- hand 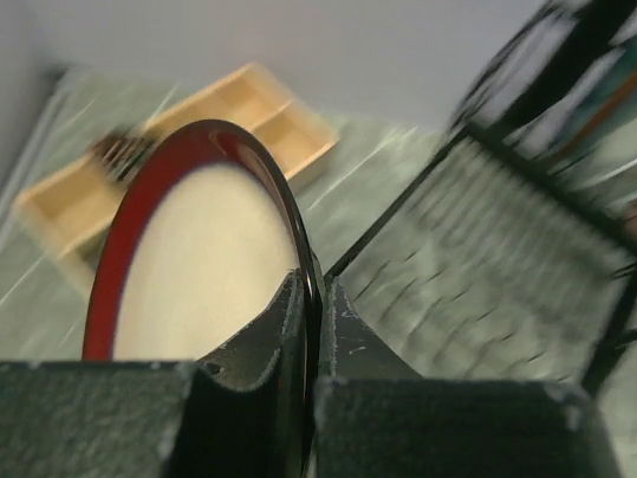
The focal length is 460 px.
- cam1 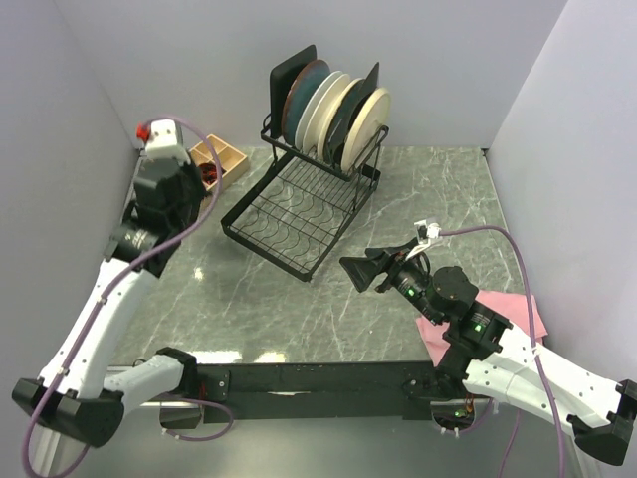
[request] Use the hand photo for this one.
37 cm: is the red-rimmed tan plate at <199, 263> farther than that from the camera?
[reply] nope
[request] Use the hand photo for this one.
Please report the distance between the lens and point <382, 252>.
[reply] About 55.0 cm from the camera.
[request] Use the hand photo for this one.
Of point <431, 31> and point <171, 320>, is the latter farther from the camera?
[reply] nope
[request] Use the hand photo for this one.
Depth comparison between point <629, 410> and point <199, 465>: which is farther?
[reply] Point <629, 410> is deeper.
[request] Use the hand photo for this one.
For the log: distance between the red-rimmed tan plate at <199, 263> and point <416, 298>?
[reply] Just about 35.2 cm.
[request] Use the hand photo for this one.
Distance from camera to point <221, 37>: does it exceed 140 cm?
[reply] nope
